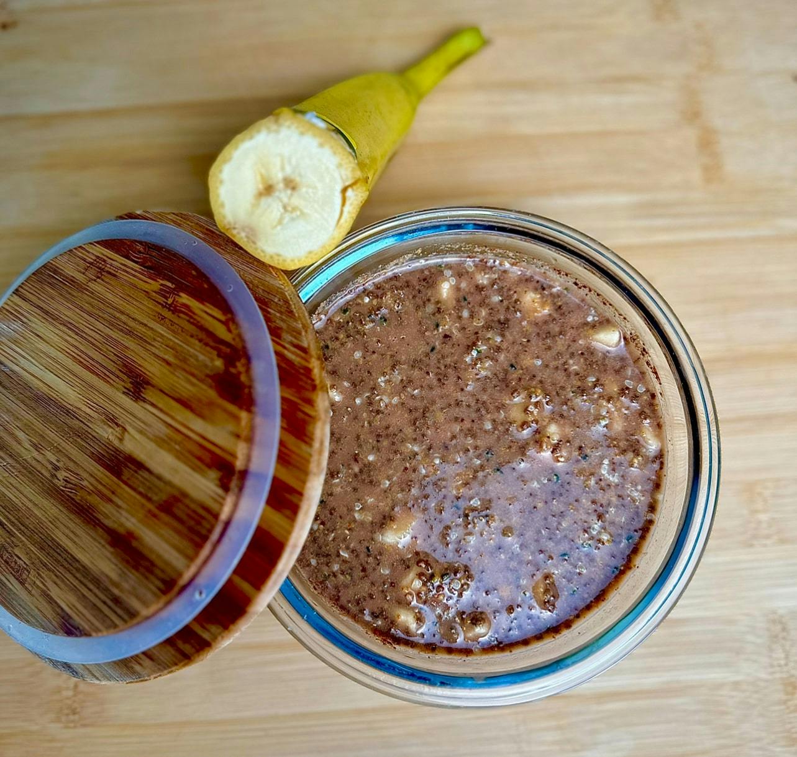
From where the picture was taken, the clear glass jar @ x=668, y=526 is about 223 millimetres away.
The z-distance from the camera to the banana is 192 millimetres.
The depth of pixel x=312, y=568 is 226 millimetres.
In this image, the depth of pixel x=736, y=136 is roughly 242 millimetres.
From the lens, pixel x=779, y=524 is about 240 millimetres away.
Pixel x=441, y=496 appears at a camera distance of 220 millimetres.
